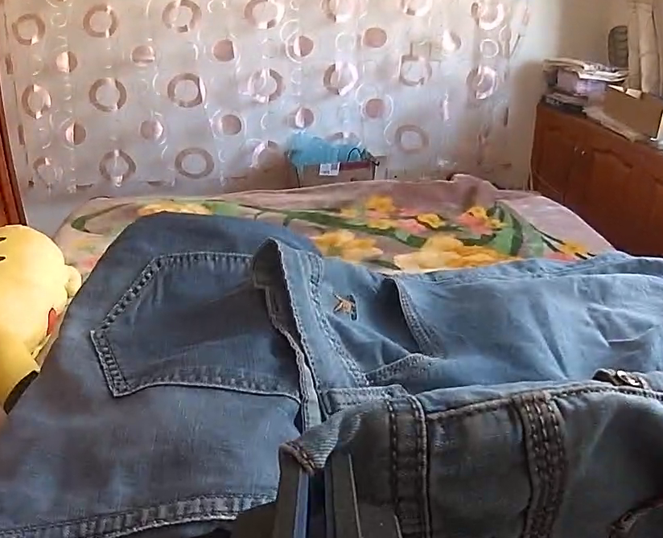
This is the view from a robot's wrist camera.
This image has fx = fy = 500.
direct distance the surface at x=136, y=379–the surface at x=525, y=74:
222 centimeters
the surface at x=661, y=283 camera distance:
43 centimeters
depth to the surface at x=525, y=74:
200 centimeters
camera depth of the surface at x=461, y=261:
106 centimeters
